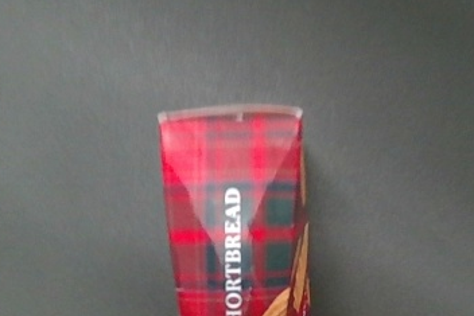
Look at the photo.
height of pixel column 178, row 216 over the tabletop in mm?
Its height is 99 mm.

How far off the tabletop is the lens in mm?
The camera is at 246 mm.

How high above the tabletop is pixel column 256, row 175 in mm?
It's 98 mm up.

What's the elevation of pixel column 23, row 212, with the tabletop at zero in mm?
Its height is 0 mm.

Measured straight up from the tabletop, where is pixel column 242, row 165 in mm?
Its height is 99 mm.

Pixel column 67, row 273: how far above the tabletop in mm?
Its height is 0 mm.

